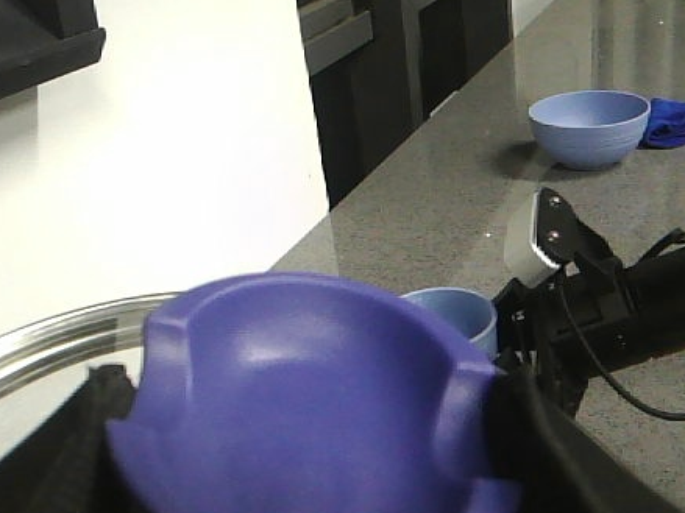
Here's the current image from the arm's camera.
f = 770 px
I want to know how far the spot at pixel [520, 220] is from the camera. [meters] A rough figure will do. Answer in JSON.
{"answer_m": 0.47}
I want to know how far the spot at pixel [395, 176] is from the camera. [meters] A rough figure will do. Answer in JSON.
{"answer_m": 1.05}
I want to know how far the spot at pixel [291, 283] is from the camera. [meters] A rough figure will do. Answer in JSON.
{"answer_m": 0.13}
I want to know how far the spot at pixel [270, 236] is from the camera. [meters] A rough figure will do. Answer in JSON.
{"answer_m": 0.87}
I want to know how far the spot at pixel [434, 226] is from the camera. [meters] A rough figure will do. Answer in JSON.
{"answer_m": 0.90}
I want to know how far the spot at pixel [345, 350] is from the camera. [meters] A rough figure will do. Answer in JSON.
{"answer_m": 0.13}
